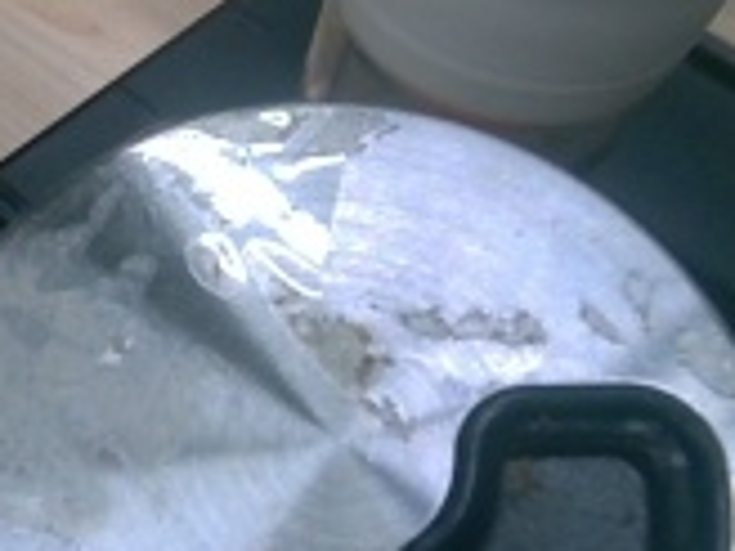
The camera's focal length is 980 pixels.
Compute the depth of pixel <217, 190> in camera coordinates. No need to be exact.
about 8 cm
How far is the silver-topped can at <342, 472> from where the picture was taken? No need to be exact.
about 7 cm
What's the camera's distance to pixel <298, 391>? No need to be exact.
about 7 cm
What's the range from the camera to pixel <472, 320>? No need to be exact.
about 8 cm
How far does the camera sit from pixel <33, 150>? No need to be exact.
about 25 cm
How far off is pixel <369, 266> from whoever took this picture? No need to be exact.
about 8 cm
